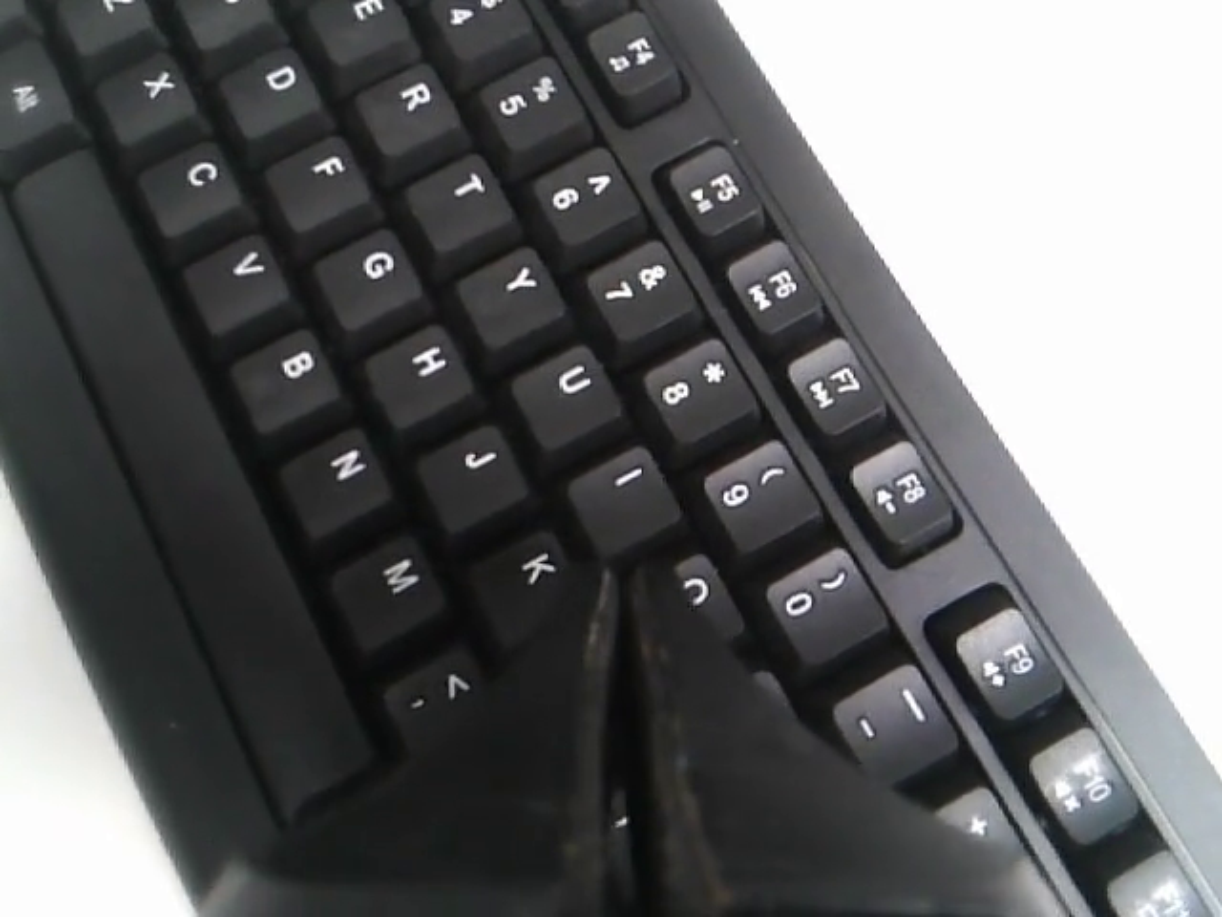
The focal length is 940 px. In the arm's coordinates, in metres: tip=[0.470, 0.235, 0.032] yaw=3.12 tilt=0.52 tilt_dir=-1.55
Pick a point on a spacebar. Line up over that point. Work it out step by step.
Spacebar: at (302, 734)
Spot straight below the gripper: (620, 670)
Error right in the picture ≈ -0.047 m
Error up in the picture ≈ -0.010 m
Picture right, in the arm's axes = (cos(yaw), sin(yaw)) = (cos(3.12), sin(3.12)) = (-1.000, 0.022)
Picture up, in the arm's axes = (-sin(yaw), cos(yaw)) = (-0.022, -1.000)
Move = error right * picture right + error up * picture up = -0.047 * (-1.000, 0.022) + (-0.010) * (-0.022, -1.000) = (0.047, 0.009) m
New position = tip + move = (0.470, 0.235) + (0.047, 0.009) = (0.517, 0.244) m
Distance to move = sqrt(0.047^2 + 0.009^2) = 0.048 m
Already lined up (within 0.02 m)? 0.048 >= 0.02, so no
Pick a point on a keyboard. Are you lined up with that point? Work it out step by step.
Keyboard: at (417, 306)
Spot straight below the gripper: (620, 670)
Error right in the picture ≈ -0.033 m
Error up in the picture ≈ 0.056 m
Picture right, in the arm's axes = (cos(yaw), sin(yaw)) = (cos(3.12), sin(3.12)) = (-1.000, 0.022)
Picture up, in the arm's axes = (-sin(yaw), cos(yaw)) = (-0.022, -1.000)
Move = error right * picture right + error up * picture up = -0.033 * (-1.000, 0.022) + 0.056 * (-0.022, -1.000) = (0.032, -0.057) m
New position = tip + move = (0.470, 0.235) + (0.032, -0.057) = (0.502, 0.178) m
Distance to move = sqrt(0.032^2 + (-0.057)^2) = 0.065 m
Lined up (within 0.02 m)? 0.065 >= 0.02, so no
